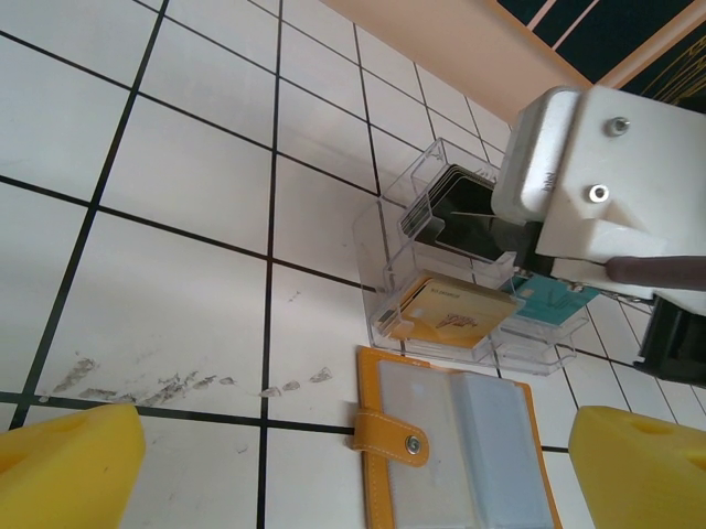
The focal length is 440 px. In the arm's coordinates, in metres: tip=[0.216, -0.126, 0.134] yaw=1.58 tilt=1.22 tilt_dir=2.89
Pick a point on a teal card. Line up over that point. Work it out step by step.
Teal card: pixel (552, 298)
Going straight down, the gripper lands at: (176, 511)
Offset right in the picture ≈ 0.234 m
Offset up in the picture ≈ 0.161 m
Picture right, in the arm's axes = (cos(yaw), sin(yaw)) = (cos(1.58), sin(1.58)) = (-0.009, 1.000)
Picture up, in the arm's axes = (-sin(yaw), cos(yaw)) = (-1.000, -0.009)
Move = offset right · picture right + offset up · picture up = 0.234 · (-0.009, 1.000) + 0.161 · (-1.000, -0.009) = (-0.163, 0.233) m
Goal = tip + move = (0.216, -0.126) + (-0.163, 0.233) = (0.053, 0.107) m
Length of the move = √((-0.163)² + 0.233²) = 0.284 m
Lined up already (within 0.02 m)? 0.284 ≥ 0.02, so no
